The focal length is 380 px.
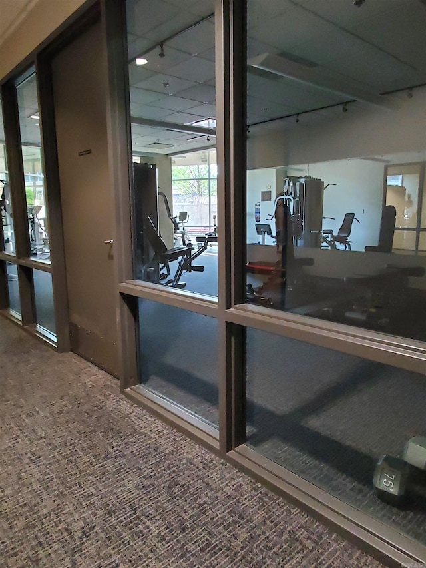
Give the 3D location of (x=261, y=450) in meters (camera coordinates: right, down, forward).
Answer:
(0.28, 0.95, 2.18)

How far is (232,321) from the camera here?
1.99 m

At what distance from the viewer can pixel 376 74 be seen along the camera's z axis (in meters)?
5.73

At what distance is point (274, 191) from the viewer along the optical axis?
636 centimetres

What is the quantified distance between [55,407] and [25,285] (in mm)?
2338

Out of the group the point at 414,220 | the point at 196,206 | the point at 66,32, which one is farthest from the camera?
the point at 414,220

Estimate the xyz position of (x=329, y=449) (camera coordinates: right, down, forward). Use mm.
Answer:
(679, 964, 2230)

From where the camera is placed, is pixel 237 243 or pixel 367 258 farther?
pixel 367 258

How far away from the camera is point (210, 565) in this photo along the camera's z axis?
148 cm

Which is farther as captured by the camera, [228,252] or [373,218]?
[373,218]

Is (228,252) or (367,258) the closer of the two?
(228,252)

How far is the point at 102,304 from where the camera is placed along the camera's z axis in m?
3.29

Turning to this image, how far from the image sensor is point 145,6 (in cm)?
297

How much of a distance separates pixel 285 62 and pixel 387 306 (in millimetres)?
3495

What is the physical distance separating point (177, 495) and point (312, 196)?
5.89 metres

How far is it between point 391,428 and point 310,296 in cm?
344

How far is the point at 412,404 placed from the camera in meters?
2.75

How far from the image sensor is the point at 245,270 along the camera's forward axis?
6.68 feet

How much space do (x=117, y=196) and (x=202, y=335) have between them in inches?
82.7

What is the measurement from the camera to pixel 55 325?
12.7ft

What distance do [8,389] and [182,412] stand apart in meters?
1.50

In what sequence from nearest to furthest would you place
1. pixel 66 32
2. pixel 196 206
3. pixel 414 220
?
pixel 66 32
pixel 196 206
pixel 414 220

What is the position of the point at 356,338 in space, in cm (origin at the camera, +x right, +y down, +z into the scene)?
(57, 22, 151)
